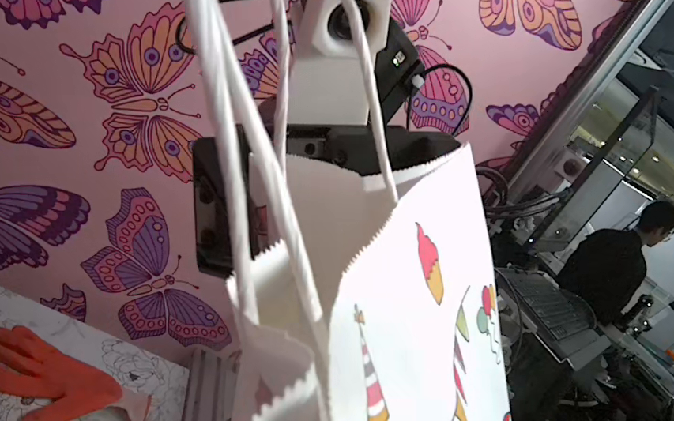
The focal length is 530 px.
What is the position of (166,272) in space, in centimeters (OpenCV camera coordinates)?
(-26.0, 9.0, 80.6)

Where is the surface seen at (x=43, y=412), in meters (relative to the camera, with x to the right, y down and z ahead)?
(-0.344, 0.223, 0.608)

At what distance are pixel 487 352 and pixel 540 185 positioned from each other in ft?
2.179

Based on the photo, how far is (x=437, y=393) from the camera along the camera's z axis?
0.460 feet

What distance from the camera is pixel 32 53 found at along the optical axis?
678 millimetres

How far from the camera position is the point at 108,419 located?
0.661 m

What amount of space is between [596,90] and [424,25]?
0.258 metres

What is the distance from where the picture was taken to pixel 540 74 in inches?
30.01

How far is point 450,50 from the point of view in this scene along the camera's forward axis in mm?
737

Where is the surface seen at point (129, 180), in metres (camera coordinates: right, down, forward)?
(-0.288, -0.036, 0.749)

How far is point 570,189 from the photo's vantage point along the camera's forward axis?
630 mm

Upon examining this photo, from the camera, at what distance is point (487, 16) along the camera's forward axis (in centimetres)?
72.7

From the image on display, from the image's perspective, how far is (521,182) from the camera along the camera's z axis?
0.789m

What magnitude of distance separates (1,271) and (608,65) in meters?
0.901

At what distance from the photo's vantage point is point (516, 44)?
0.744m

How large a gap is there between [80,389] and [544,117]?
28.38 inches

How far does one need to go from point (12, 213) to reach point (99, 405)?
0.287 meters
